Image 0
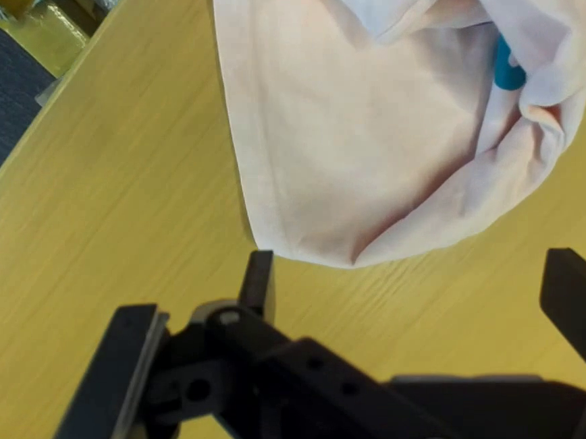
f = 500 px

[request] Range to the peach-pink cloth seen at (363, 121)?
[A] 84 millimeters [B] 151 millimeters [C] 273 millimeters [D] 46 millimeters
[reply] [C] 273 millimeters
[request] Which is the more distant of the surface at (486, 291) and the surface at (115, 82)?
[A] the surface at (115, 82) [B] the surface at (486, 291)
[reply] [B] the surface at (486, 291)
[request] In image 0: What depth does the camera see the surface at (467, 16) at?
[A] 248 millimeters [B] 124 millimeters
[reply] [A] 248 millimeters
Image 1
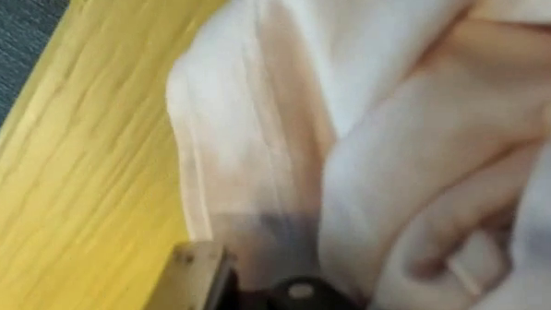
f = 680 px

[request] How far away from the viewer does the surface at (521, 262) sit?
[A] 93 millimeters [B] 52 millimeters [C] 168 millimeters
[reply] [A] 93 millimeters
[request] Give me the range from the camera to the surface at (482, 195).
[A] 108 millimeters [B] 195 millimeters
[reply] [A] 108 millimeters
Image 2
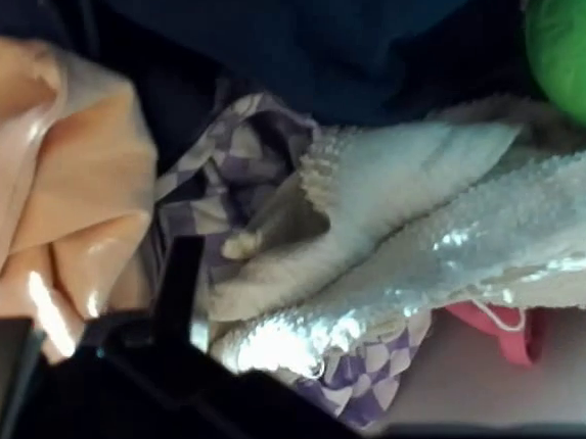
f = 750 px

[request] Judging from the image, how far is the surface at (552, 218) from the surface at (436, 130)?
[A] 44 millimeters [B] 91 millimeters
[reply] [A] 44 millimeters
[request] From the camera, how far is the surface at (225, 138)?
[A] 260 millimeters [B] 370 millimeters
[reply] [A] 260 millimeters
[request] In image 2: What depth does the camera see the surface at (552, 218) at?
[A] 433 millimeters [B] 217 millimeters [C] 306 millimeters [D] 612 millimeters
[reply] [B] 217 millimeters
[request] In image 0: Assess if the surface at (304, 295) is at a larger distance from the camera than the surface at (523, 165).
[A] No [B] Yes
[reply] [B] Yes
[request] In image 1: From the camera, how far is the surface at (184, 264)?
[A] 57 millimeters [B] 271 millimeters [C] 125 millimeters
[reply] [C] 125 millimeters
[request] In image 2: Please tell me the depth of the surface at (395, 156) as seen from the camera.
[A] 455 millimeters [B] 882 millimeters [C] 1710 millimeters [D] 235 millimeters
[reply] [D] 235 millimeters
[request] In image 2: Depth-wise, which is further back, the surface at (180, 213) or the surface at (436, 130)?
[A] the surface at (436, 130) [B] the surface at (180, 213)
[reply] [B] the surface at (180, 213)
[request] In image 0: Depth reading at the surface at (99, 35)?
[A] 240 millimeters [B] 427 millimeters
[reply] [A] 240 millimeters
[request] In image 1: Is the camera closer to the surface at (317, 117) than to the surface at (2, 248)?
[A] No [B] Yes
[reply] [B] Yes
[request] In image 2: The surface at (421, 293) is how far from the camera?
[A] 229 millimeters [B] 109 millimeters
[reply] [A] 229 millimeters
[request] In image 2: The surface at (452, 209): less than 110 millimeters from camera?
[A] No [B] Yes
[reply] [A] No
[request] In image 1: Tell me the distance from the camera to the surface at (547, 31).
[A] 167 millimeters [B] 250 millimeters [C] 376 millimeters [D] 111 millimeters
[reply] [D] 111 millimeters
